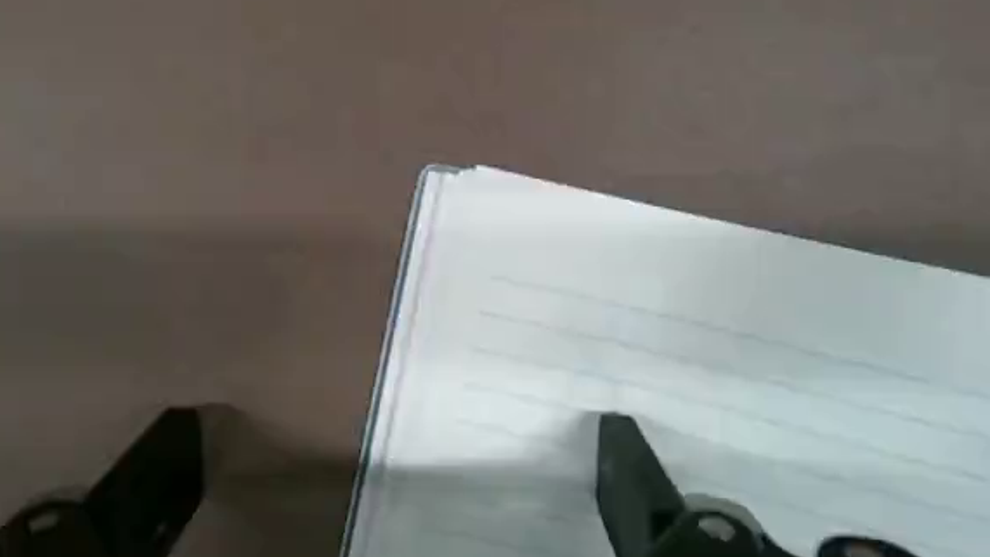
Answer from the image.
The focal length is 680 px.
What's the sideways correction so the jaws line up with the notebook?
0.085 meters right

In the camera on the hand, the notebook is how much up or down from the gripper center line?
0.016 meters up

